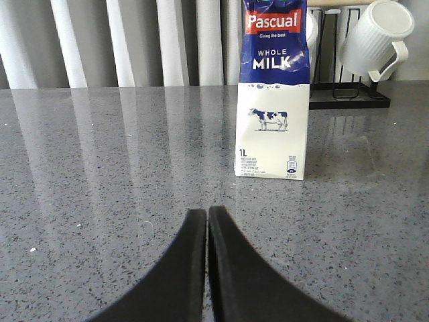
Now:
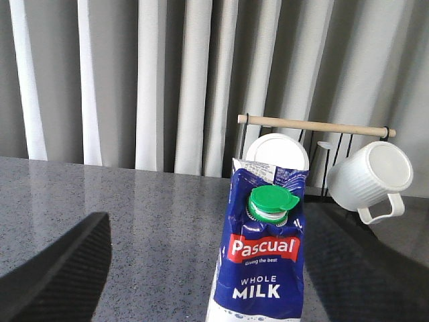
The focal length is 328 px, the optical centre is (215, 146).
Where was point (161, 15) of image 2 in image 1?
out of view
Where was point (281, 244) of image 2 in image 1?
[287, 20]
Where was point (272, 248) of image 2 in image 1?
[280, 24]
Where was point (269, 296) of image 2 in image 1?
[282, 67]
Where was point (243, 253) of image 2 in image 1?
[257, 25]
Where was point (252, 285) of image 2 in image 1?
[267, 57]
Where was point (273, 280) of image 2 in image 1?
[283, 52]
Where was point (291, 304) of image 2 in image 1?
[300, 72]
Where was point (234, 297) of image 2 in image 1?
[254, 68]
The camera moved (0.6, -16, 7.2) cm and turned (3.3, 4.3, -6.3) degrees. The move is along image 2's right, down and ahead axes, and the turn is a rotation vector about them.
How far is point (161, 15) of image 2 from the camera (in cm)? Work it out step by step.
Same point in image 1: out of view, so can't triangulate
Estimated depth ≈ 57.3 cm
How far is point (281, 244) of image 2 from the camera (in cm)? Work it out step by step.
Same point in image 1: (287, 20)
Lens distortion: small
Without the rotation = (287, 20) rotated by (-3.3, -4.3, 6.3) degrees = (272, 50)
Parallax in y = 50 - 244 = -194 px
Pixels from centre = 50 - 146 = -96 px
Depth = (focal length * move down - pixels from centre * move ahead) / parallax = (328 * (-16) - (-96) * 7.2) / (-194) = (-5248 - (-691.2)) / (-194) = -4556.8 / (-194) = 23.5 cm
